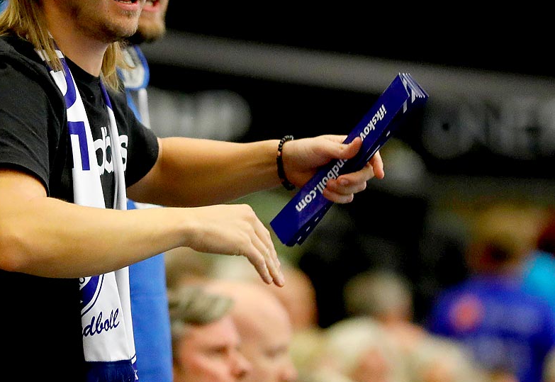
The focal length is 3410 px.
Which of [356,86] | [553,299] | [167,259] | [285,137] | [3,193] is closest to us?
[3,193]

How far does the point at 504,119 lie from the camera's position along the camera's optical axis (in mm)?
22209

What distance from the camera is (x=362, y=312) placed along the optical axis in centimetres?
1713

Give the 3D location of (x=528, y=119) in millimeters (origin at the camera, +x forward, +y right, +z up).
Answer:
(22191, 1632, 466)

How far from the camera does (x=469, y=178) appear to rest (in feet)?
74.2

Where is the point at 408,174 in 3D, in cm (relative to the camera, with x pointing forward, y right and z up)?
(2248, 86, 11)

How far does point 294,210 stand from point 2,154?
1.07m

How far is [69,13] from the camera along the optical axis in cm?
553

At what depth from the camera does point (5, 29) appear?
219 inches

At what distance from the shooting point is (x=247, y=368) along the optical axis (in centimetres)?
896

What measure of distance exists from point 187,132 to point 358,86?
3.80ft

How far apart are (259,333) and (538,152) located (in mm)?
12804

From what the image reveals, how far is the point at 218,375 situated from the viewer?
8.81 meters

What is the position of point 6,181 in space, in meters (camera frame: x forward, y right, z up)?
(4.97, -0.39, 0.01)

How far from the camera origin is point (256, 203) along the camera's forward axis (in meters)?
21.8

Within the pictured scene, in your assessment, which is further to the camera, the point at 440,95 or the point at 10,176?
the point at 440,95

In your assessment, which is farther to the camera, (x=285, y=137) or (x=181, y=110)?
(x=181, y=110)

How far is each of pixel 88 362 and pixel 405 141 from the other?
17182 mm

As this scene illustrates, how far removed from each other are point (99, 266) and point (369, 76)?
665 inches

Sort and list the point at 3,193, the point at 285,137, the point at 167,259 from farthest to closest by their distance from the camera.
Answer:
the point at 167,259, the point at 285,137, the point at 3,193

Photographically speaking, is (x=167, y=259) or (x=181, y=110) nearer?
(x=167, y=259)

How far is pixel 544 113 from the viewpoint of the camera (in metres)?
22.1

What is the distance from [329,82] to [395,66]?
0.44m
